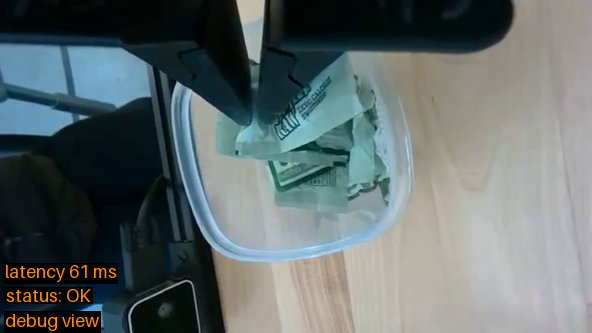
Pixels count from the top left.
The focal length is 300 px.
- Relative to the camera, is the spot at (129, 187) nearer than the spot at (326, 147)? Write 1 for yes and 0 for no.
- 0
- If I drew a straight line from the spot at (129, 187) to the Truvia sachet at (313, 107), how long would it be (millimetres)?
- 590 mm.
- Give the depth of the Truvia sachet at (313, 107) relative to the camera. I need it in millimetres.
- 99 mm.
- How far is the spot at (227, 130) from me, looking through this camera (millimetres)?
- 111 mm.
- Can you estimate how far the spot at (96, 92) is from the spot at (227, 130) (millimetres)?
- 1693 mm.
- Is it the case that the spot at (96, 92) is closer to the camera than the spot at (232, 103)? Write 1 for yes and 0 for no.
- 0
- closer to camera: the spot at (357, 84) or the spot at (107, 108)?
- The spot at (357, 84).
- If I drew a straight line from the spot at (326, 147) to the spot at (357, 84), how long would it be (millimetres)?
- 24 mm.
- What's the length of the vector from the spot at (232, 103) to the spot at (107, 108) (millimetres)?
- 714 mm.
